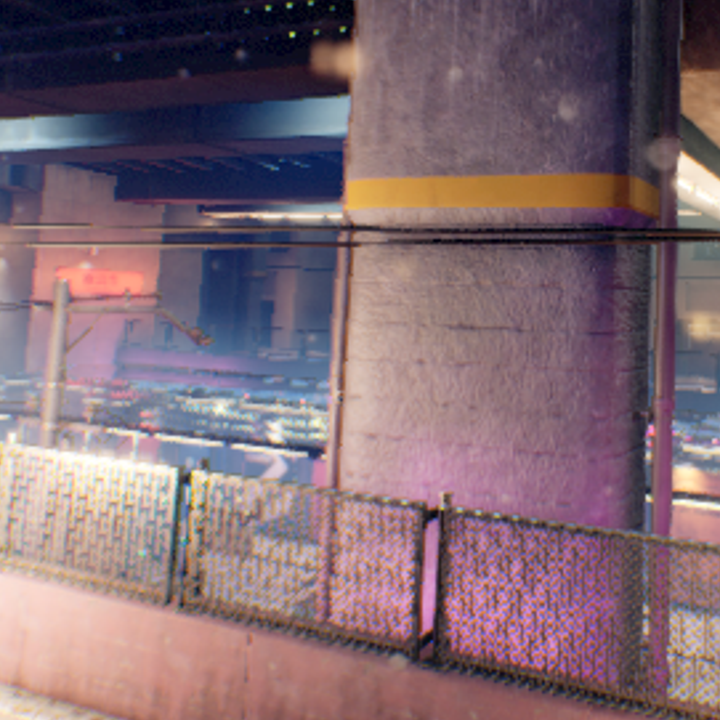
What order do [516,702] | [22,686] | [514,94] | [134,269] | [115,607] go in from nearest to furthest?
[516,702], [514,94], [115,607], [22,686], [134,269]

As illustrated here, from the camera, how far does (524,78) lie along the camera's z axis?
8.02 metres

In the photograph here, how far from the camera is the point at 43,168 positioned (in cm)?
3929

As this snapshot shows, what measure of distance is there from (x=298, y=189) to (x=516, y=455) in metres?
29.2

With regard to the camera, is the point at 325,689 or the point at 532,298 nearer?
the point at 325,689

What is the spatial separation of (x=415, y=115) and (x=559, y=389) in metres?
3.22

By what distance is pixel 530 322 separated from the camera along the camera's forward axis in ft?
26.8

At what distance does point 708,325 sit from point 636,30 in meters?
43.1

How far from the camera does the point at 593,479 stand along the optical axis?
26.1ft

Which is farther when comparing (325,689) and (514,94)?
(514,94)

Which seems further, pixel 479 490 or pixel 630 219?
pixel 479 490

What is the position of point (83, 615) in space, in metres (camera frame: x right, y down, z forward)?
(-2.39, 2.23, 9.15)

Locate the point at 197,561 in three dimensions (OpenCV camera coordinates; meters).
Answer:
(-1.29, 1.66, 8.30)

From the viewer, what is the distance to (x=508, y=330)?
8.31 m

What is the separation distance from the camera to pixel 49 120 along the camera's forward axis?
1066 inches

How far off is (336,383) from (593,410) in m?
3.18

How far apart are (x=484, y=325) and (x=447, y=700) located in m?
3.28

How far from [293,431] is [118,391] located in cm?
1109

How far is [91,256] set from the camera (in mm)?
41418

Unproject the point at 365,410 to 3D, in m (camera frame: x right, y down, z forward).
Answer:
(0.13, 0.47, 9.31)

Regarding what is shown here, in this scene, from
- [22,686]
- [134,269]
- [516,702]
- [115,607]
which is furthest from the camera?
[134,269]

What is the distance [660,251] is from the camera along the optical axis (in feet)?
26.8

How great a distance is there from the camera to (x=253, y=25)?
1550 cm
